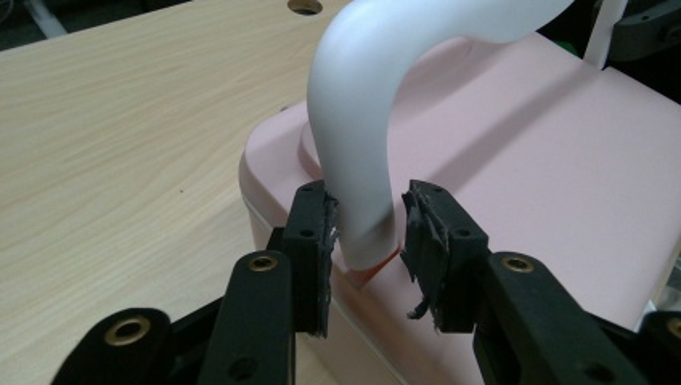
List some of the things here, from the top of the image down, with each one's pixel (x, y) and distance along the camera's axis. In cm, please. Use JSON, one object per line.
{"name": "white plastic faucet", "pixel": [360, 63], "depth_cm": 9.0}
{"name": "pink plastic toy sink", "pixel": [566, 162], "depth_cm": 17.2}

